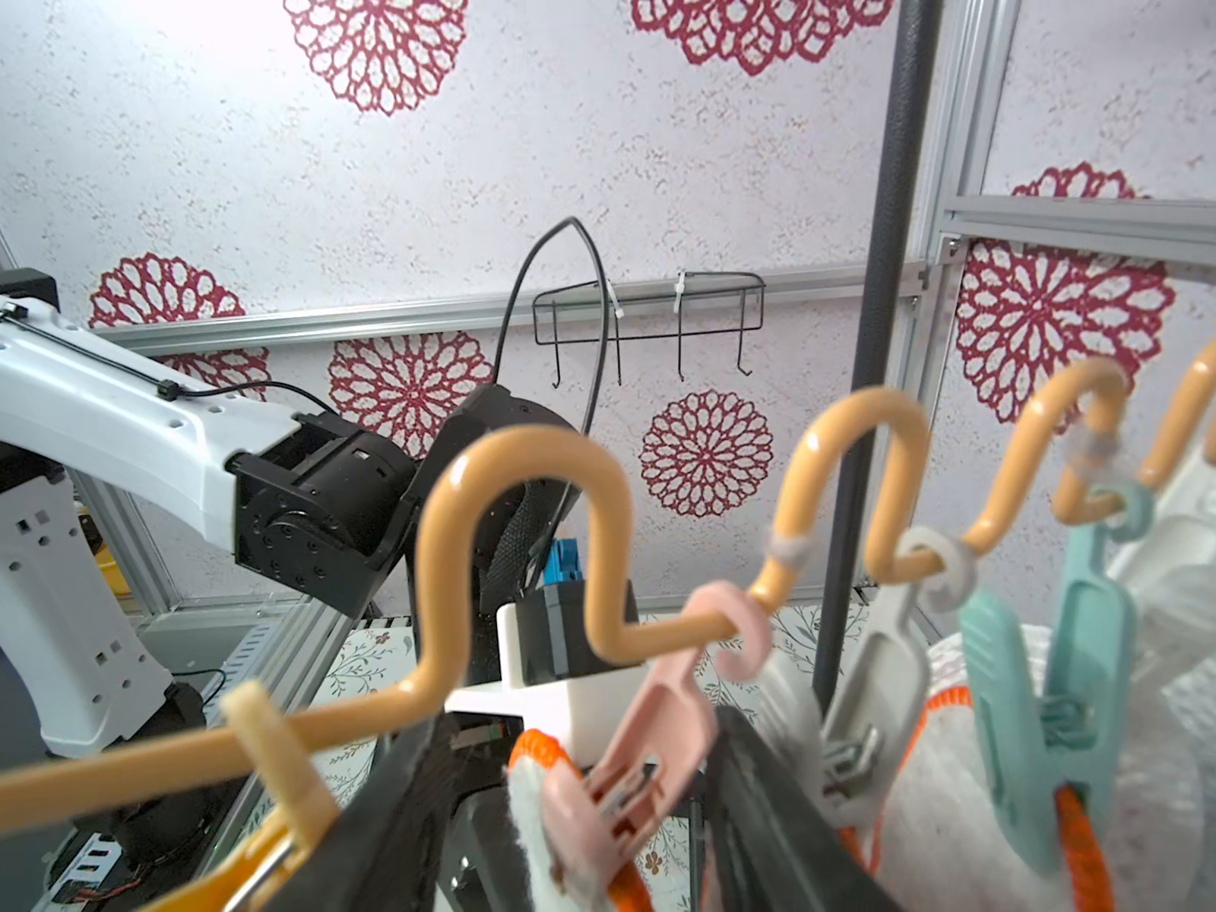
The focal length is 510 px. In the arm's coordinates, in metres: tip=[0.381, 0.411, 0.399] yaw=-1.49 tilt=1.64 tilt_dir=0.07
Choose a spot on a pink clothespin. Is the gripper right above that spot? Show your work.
Pink clothespin: pixel (606, 812)
Spot straight below the gripper: (586, 801)
Error right in the picture ≈ 0.004 m
Error up in the picture ≈ -0.002 m
Picture right, in the arm's axes = (cos(yaw), sin(yaw)) = (cos(-1.49), sin(-1.49)) = (0.081, -0.997)
Picture up, in the arm's axes = (-sin(yaw), cos(yaw)) = (0.997, 0.081)
Move = error right × picture right + error up × picture up = 0.004 × (0.081, -0.997) + (-0.002) × (0.997, 0.081) = (-0.002, -0.004) m
New position = tip + move = (0.381, 0.411) + (-0.002, -0.004) = (0.379, 0.407) m
Length of the move = √((-0.002)² + (-0.004)²) = 0.004 m
Lined up (within 0.02 m)? 0.004 < 0.02, so yes
